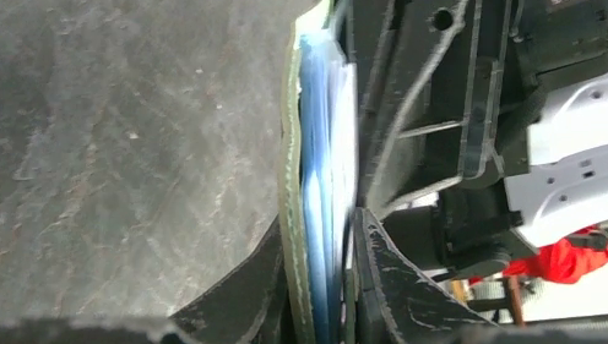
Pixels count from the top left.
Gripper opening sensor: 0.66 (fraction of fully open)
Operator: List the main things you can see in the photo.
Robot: In view are a black gripper, a thin upright item with blue, white and yellowish layers, a scuffed grey surface, black and white equipment, and something bright red.
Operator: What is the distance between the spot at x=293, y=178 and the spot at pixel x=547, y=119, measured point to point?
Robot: approx. 26.6 cm
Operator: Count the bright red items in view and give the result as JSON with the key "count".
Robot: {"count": 1}
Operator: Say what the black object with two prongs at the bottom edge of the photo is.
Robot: It is the robot's or hand-held device's gripper.
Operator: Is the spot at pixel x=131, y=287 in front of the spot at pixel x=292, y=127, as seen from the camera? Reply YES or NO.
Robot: NO
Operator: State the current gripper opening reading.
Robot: The gripper opening reads 0.66 of fully open.
